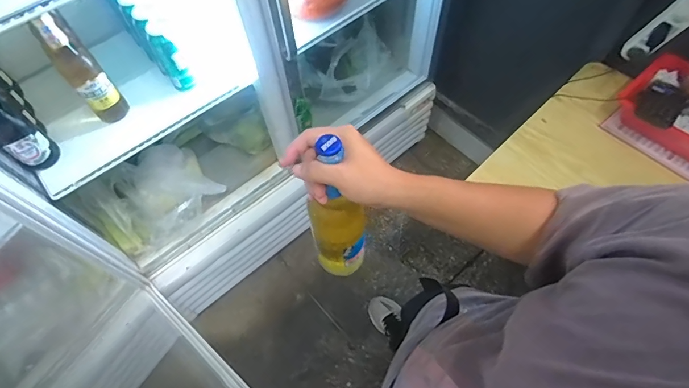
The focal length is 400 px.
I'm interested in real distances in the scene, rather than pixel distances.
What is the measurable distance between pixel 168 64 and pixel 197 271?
0.609m

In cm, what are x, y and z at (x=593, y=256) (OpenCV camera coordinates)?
(17.4, 4.3, 28.1)

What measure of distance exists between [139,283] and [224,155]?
0.452 metres

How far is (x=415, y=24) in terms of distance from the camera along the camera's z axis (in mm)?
1296

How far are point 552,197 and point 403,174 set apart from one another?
0.162 metres

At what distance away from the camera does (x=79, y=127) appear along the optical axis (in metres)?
0.953

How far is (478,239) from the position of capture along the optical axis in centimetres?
45.0

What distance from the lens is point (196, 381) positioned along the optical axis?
988 millimetres

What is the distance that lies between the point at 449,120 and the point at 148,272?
1257 mm

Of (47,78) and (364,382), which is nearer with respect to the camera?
(47,78)

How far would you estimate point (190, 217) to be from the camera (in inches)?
45.08

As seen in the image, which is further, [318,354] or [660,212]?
[318,354]

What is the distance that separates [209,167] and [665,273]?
48.59 inches

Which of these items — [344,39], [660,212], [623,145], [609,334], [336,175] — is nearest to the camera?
[609,334]

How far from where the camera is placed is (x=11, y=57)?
1.052 meters

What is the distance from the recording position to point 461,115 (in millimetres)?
1655

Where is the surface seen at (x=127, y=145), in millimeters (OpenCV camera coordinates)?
(-497, -111, 924)

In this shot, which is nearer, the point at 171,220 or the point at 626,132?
the point at 626,132

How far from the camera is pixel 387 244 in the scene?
1.565 metres

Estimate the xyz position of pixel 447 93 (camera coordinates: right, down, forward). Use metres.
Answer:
(0.417, -0.408, 1.637)

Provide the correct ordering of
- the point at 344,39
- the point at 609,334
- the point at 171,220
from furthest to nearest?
the point at 344,39
the point at 171,220
the point at 609,334

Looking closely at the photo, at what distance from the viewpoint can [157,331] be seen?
3.586ft

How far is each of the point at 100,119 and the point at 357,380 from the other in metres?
1.101
